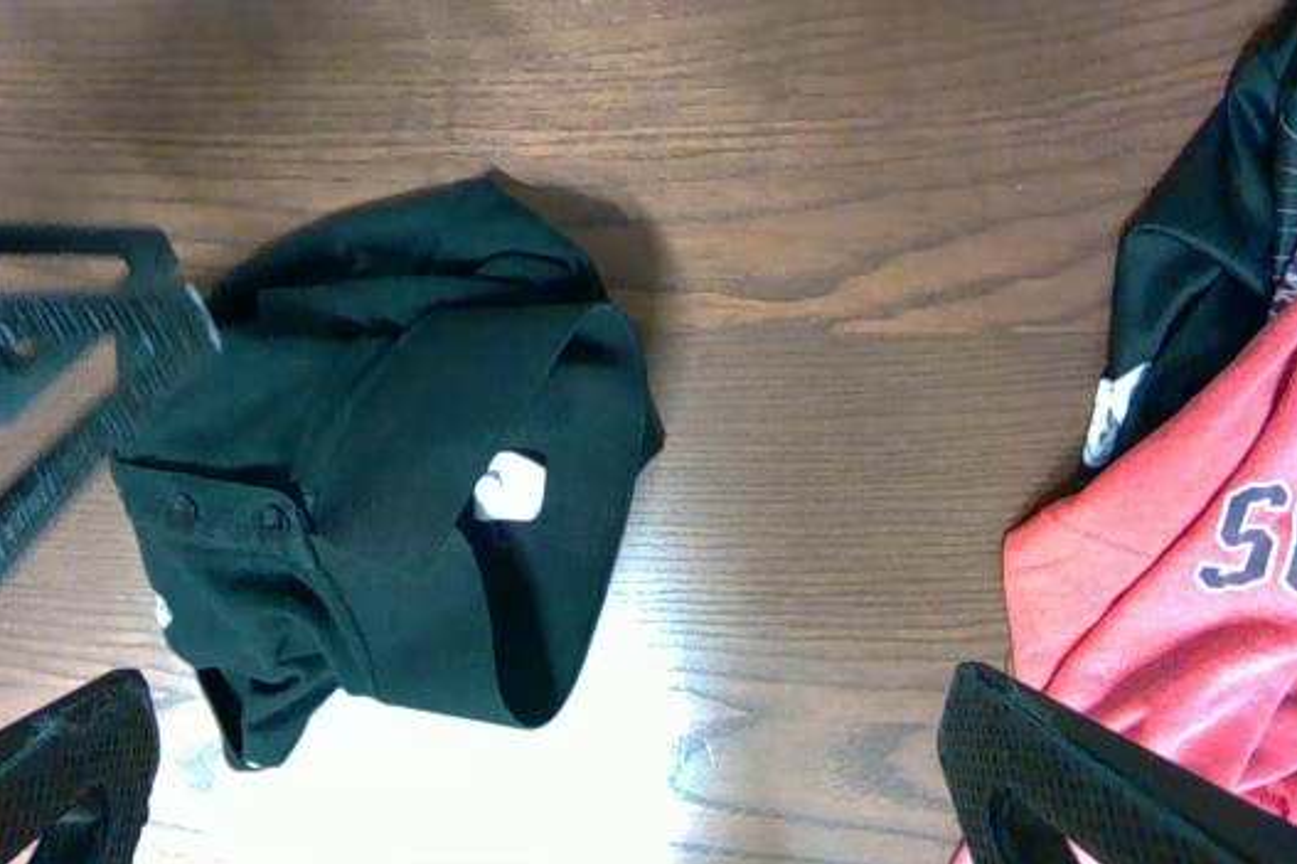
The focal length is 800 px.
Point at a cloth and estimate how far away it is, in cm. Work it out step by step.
Pixel: (431, 343)
Opposite edges: (141, 549), (652, 413)
Span in the image = √((652 − 141)² + (549 − 413)²) = 529 px
Actual span ≈ 21.6 cm
Distance = focal length × actual span ÷ span in the image = 800 × 21.6 ÷ 529 = 32.7 cm
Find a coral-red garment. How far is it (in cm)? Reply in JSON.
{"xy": [1157, 569], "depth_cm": 33.3}
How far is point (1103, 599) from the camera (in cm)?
34.3
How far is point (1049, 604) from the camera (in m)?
0.350
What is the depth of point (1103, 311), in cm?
33.8
